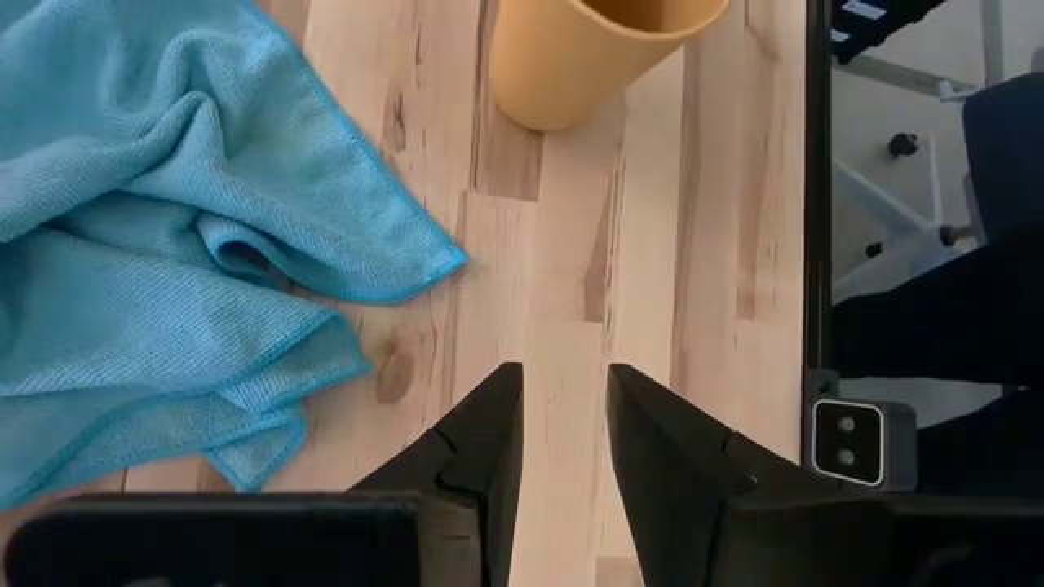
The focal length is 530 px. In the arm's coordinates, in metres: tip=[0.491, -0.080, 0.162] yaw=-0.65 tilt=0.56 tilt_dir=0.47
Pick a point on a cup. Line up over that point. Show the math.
Cup: at (575, 48)
Spot straight below the gripper: (458, 383)
Gap right in the image ~ 0.030 m
Gap up in the image ~ 0.131 m
Image right, in the arm's axes = (cos(yaw), sin(yaw)) = (cos(-0.65), sin(-0.65)) = (0.796, -0.605)
Image up, in the arm's axes = (-sin(yaw), cos(yaw)) = (0.605, 0.796)
Move = gap right * image right + gap up * image up = 0.030 * (0.796, -0.605) + 0.131 * (0.605, 0.796) = (0.103, 0.086) m
New position = tip + move = (0.491, -0.080) + (0.103, 0.086) = (0.594, 0.006) m
Length of the move = sqrt(0.103**2 + 0.086**2) = 0.134 m
Lined up before moving (within 0.02 m)? 0.134 >= 0.02, so no
